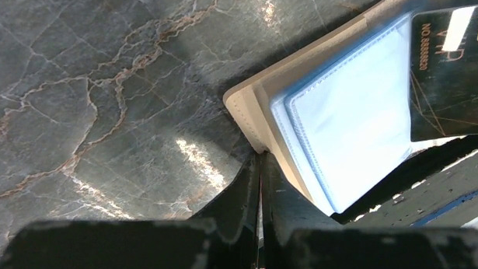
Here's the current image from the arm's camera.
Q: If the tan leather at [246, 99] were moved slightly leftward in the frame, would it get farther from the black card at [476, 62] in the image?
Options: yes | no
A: yes
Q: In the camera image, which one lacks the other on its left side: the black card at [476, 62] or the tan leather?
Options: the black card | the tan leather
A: the tan leather
